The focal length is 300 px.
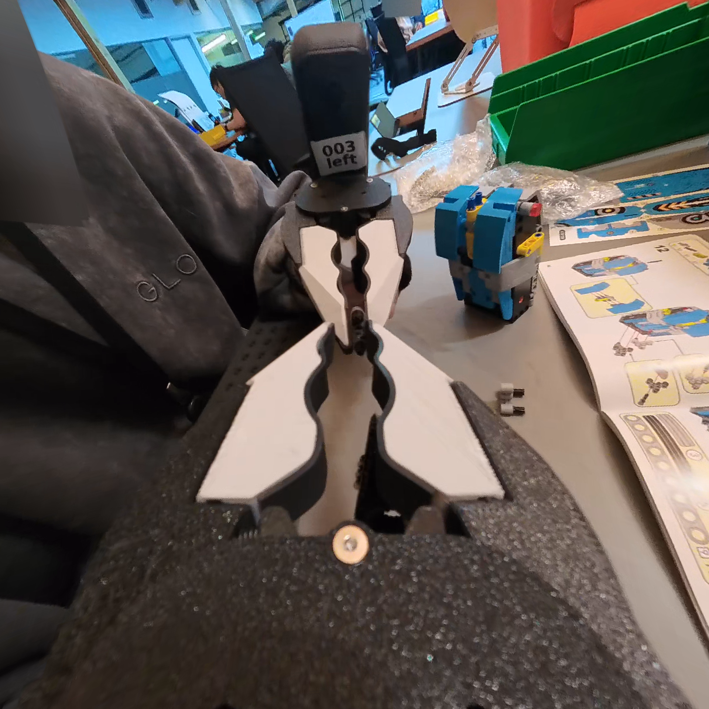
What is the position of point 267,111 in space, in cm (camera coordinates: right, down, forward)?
(-32.7, -91.0, 111.5)

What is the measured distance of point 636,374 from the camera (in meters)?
0.199

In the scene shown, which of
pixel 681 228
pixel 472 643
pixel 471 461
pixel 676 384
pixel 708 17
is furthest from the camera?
pixel 708 17

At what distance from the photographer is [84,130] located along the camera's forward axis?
0.257 m

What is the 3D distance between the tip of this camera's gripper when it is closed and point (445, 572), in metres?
0.117

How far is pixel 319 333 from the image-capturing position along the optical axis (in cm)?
12.0

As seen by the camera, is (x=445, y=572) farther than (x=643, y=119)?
No

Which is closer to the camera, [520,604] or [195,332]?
[520,604]

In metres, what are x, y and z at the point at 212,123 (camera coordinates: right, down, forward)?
(-1.578, -2.568, 3.307)

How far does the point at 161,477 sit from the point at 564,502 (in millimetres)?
87

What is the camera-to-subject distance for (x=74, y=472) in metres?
0.240

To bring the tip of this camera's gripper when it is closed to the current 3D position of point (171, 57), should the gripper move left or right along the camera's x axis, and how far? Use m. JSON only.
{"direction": "left", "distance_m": 2.887}

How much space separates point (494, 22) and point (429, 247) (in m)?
0.938

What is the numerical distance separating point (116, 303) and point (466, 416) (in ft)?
1.052

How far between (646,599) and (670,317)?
0.185m

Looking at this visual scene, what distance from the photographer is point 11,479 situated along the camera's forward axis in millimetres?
207

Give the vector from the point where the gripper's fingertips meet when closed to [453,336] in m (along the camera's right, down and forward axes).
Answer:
(0.099, -0.003, 0.142)

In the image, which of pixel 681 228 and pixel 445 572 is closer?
pixel 445 572

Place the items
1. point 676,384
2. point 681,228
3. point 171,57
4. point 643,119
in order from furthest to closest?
point 171,57, point 643,119, point 681,228, point 676,384

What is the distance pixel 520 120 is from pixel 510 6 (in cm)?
43.5

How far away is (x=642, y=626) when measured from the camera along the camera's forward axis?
0.138 metres

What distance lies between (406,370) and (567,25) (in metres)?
0.695

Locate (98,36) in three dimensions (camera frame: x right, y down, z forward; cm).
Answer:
(-351.3, -437.0, 408.1)

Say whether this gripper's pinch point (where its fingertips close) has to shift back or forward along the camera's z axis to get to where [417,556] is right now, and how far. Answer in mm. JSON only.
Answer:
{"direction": "back", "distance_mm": 102}

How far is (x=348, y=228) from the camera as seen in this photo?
221mm

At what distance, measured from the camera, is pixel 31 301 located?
0.221m

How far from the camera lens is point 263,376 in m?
0.097
